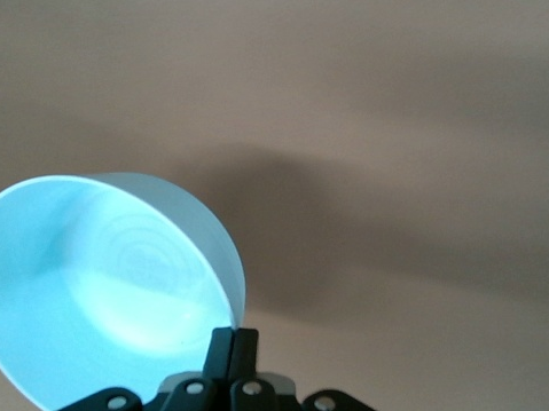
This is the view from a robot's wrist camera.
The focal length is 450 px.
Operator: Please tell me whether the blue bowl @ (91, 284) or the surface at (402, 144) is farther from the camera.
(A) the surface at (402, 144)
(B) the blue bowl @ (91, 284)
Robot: A
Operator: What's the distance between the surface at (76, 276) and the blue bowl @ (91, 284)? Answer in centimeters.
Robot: 0.8 cm
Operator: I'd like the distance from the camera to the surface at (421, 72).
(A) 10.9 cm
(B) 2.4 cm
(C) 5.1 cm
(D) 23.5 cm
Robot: D
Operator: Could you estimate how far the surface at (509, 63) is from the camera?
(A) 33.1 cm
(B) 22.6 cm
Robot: B
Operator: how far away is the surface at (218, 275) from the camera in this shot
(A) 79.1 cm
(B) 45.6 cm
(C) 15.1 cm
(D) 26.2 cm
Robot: C
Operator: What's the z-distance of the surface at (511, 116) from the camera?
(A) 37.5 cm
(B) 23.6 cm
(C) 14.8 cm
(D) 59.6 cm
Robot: B
